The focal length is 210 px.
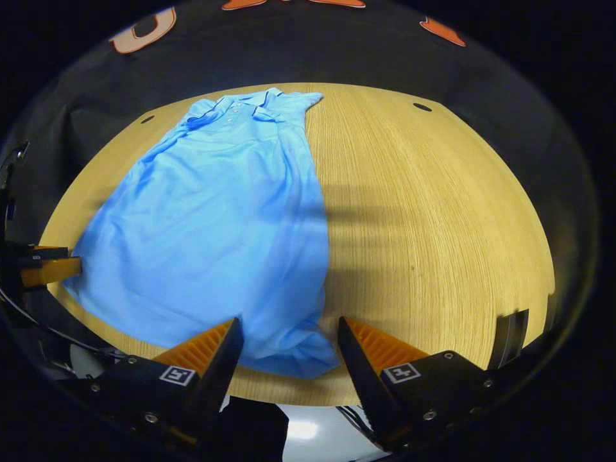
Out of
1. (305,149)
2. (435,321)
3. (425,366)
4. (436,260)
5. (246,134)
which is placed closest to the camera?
(425,366)

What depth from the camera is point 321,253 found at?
6.40 inches

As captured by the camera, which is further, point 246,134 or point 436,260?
point 246,134

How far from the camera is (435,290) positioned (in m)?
0.14

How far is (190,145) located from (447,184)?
0.37 m

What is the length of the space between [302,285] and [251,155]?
0.19m

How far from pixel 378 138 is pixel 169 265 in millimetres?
322

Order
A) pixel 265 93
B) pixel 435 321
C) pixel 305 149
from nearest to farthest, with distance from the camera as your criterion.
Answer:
pixel 435 321
pixel 305 149
pixel 265 93

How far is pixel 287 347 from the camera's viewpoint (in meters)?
0.12

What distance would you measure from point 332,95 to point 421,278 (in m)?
0.48

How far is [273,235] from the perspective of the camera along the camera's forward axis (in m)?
0.17

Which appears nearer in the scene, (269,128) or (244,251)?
(244,251)

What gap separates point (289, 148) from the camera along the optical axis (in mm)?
239

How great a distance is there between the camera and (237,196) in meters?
0.20

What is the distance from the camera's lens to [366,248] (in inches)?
6.61

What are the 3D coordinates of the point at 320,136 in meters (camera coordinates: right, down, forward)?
(0.021, -0.152, 0.267)

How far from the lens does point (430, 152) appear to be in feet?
0.83

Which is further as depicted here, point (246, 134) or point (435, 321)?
point (246, 134)

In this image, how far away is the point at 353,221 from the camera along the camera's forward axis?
18.4cm

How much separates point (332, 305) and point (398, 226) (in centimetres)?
10.2

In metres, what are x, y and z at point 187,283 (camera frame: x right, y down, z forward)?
(-0.099, 0.049, 0.144)

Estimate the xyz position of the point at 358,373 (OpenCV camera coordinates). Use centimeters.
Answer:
(3.0, 8.7, 8.5)

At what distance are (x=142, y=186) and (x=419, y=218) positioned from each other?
343 millimetres
